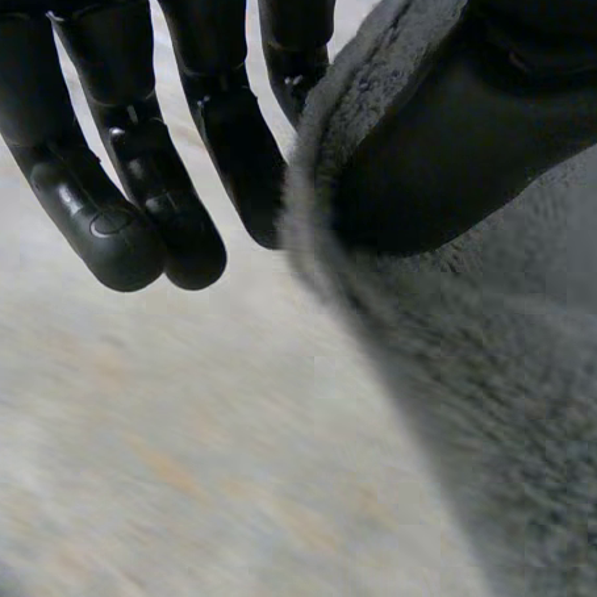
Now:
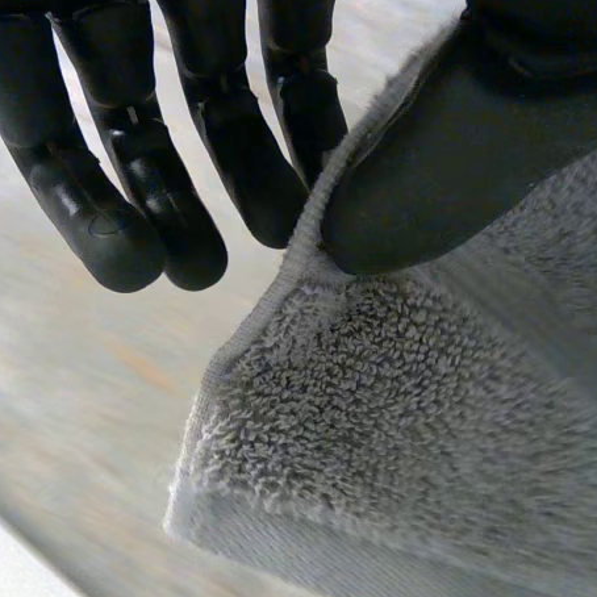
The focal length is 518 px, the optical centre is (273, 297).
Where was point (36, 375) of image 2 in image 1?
[64, 477]
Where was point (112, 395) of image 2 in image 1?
[139, 501]
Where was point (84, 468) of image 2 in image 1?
[111, 579]
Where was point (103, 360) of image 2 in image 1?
[130, 464]
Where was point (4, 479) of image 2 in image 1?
[32, 587]
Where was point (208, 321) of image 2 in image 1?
[236, 425]
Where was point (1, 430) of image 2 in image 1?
[30, 535]
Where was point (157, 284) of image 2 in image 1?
[184, 385]
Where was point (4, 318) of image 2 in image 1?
[35, 418]
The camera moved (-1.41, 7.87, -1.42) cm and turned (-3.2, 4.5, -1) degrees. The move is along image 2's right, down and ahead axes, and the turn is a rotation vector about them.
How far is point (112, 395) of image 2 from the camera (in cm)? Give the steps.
Match in image 1: (139, 501)
Lens distortion: small
With the camera's turn undone = (139, 501) rotated by (3.2, -4.5, 1) degrees = (94, 470)
Shift in y = 470 - 395 = 75 px
Pixels from centre = 470 - 297 = 173 px
Depth = (focal length * move down - pixels from centre * move ahead) / shift = (518 * 7.87 - 173 * (-1.42)) / 75 = (4076.66 - (-245.66)) / 75 = 4322.32 / 75 = 57.6 cm
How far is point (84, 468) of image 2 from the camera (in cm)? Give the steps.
Match in image 1: (111, 579)
Lens distortion: small
With the camera's turn undone = (111, 579) rotated by (3.2, -4.5, 1) degrees = (66, 547)
Shift in y = 547 - 468 = 79 px
Pixels from centre = 547 - 297 = 250 px
Depth = (focal length * move down - pixels from centre * move ahead) / shift = (518 * 7.87 - 250 * (-1.42)) / 79 = (4076.66 - (-355)) / 79 = 4431.66 / 79 = 56.1 cm
